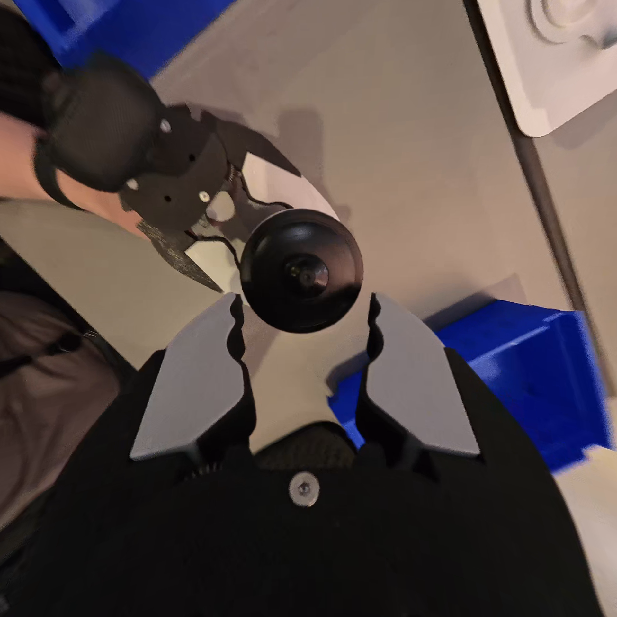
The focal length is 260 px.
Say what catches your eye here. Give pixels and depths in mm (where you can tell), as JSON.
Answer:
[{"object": "table", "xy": [400, 167], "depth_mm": 314}, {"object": "black mesh strap", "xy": [100, 133]}, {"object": "lid", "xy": [300, 270], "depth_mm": 127}, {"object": "white tray", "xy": [550, 67], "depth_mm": 288}]

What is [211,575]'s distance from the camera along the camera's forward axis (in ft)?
0.132

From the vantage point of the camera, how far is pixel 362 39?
27.5cm

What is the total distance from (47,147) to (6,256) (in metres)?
0.618

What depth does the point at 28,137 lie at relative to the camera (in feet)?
0.712

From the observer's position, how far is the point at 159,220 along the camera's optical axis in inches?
6.83

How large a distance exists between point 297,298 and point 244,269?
31 mm

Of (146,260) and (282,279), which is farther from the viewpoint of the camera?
(146,260)

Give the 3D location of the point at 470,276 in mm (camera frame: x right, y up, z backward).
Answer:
(226, 44, -360)

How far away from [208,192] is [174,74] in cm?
21.1

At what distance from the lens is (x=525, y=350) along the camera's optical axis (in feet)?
1.237

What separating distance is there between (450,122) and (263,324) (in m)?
0.338

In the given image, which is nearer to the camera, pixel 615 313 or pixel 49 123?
pixel 49 123

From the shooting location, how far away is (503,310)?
340 millimetres

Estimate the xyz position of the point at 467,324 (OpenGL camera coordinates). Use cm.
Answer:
(21.8, -2.2, -35.6)

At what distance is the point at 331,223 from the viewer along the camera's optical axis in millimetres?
132

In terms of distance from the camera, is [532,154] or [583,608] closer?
[583,608]

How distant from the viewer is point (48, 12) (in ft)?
0.740
